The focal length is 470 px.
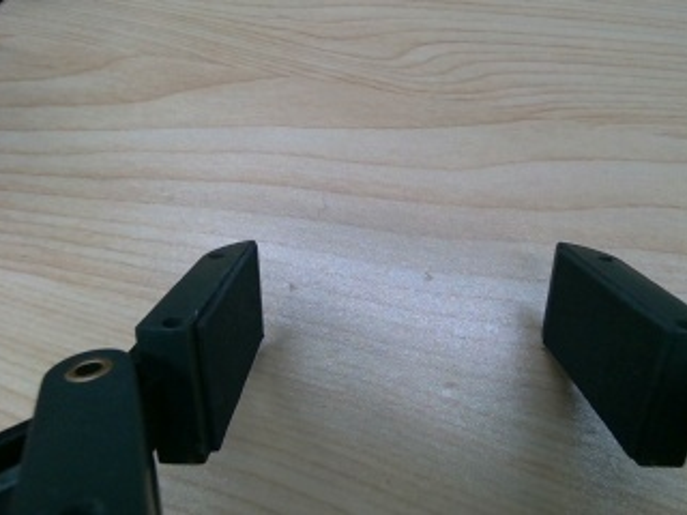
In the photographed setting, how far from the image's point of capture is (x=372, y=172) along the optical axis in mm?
132

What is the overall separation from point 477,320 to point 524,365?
0.01 metres

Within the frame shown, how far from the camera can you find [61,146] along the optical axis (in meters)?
0.15

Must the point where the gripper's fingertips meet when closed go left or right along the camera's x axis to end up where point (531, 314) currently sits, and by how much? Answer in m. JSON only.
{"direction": "right", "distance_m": 0.030}

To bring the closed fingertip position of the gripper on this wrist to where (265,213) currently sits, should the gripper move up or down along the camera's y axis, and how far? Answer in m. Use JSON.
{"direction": "up", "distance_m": 0.018}

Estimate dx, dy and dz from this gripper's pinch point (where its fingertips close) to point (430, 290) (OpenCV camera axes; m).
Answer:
(0.007, 0.002, 0.001)

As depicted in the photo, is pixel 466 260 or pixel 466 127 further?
pixel 466 127

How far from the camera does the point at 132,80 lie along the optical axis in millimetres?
159

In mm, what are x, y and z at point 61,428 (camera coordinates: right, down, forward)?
(-32, 19, 54)

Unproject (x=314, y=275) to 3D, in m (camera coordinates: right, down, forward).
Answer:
(-0.007, 0.005, 0.117)

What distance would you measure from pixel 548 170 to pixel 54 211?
13.9cm

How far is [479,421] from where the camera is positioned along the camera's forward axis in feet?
0.32

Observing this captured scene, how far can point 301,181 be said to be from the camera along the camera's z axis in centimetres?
13.2

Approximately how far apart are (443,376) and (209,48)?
136 mm

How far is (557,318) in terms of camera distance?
8.7 cm

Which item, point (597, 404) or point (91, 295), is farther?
point (91, 295)

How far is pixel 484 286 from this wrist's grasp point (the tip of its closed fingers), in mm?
20

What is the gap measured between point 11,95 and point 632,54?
0.676ft

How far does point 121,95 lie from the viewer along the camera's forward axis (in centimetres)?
15.6

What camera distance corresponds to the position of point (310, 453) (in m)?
0.10

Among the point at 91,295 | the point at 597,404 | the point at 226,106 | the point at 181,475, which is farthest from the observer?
the point at 226,106

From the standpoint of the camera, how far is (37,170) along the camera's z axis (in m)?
0.14

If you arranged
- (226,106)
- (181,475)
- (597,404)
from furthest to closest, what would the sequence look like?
1. (226,106)
2. (181,475)
3. (597,404)

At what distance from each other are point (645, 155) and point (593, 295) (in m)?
0.08

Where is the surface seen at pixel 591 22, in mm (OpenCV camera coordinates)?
(86, -81, 156)

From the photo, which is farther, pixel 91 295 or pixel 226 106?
pixel 226 106

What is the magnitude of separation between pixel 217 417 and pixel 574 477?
0.07m
